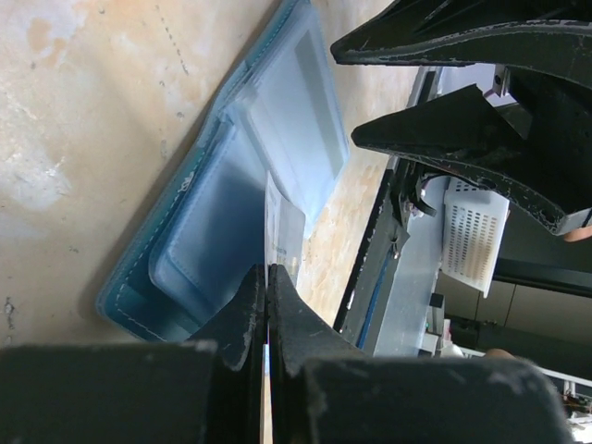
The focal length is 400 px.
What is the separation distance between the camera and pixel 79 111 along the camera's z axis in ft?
0.31

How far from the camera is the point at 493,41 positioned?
15.5 cm

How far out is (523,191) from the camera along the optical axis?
0.671 ft

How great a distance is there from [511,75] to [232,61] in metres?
0.16

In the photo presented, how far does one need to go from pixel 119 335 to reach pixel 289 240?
0.08 metres

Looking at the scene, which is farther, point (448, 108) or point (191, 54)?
point (448, 108)

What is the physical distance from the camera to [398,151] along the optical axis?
23.3cm

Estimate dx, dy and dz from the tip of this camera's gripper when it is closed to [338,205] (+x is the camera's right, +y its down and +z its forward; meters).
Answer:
(0.039, -0.030, 0.129)

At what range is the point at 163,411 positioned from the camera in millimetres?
30

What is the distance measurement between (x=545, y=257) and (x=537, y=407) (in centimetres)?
528.3

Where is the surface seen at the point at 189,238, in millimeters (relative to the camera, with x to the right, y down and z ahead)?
(-33, 5, 120)

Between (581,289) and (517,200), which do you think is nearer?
(517,200)

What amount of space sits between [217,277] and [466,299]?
18.292 ft

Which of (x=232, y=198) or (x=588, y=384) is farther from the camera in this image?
(x=588, y=384)

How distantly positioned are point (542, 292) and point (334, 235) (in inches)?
208.99

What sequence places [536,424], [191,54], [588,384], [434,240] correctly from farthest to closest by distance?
[588,384]
[434,240]
[191,54]
[536,424]

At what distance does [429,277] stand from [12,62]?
0.79 metres

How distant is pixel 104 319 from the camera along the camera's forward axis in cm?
10.9

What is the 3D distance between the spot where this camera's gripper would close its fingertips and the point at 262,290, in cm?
3.3

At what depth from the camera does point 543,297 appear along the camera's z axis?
4.70 m

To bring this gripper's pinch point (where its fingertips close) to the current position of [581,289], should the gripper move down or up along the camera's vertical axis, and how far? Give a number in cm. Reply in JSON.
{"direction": "down", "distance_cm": 70.8}

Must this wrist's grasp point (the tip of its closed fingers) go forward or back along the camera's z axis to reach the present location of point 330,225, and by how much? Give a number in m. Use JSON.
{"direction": "forward", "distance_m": 0.118}

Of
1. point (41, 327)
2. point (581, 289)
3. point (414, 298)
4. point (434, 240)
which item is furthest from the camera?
point (581, 289)

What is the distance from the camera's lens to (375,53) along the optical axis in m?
0.18

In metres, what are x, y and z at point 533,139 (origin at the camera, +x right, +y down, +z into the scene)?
(0.121, -0.042, 0.212)

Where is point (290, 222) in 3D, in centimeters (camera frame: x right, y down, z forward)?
(-0.3, 0.0, 17.5)

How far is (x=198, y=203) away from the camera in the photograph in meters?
0.12
